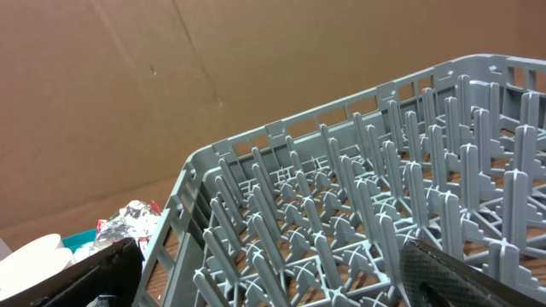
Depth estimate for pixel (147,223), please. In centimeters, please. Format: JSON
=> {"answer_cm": 44.9}
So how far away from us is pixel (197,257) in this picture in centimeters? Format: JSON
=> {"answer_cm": 33.8}
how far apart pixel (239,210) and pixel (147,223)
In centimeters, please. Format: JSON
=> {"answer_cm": 16.6}
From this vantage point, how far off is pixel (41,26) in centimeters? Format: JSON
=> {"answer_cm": 53.9}
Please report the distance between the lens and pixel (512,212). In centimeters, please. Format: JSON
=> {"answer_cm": 22.2}
